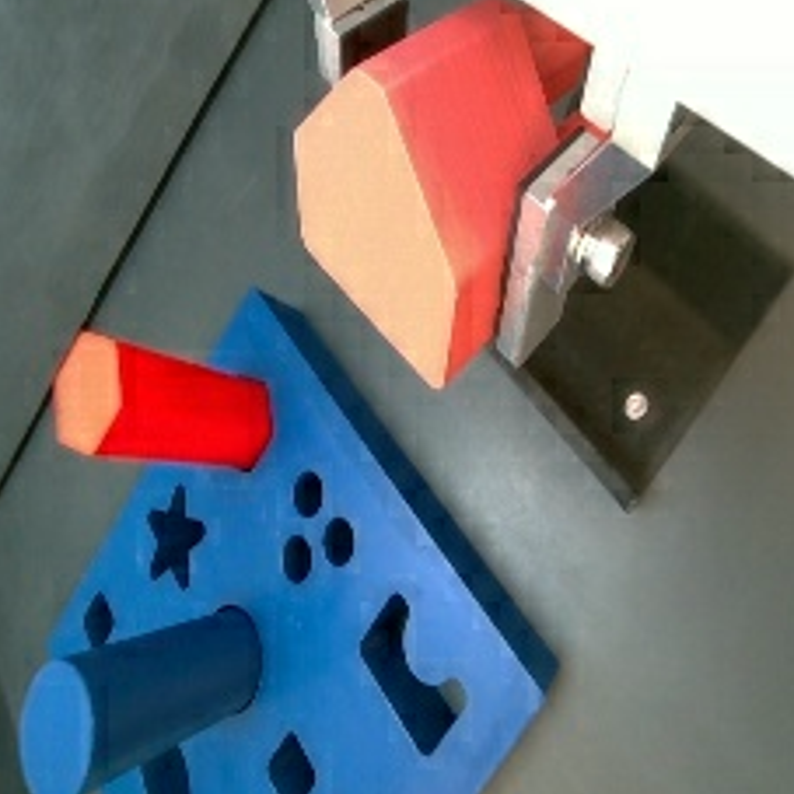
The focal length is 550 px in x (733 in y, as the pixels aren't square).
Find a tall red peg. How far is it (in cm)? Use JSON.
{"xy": [113, 397], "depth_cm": 22.1}
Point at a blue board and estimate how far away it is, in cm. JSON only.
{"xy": [397, 662], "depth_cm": 29.0}
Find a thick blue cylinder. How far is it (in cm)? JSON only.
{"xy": [92, 718], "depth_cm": 20.5}
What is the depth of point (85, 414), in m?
0.226
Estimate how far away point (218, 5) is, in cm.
40.8
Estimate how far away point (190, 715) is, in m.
0.249
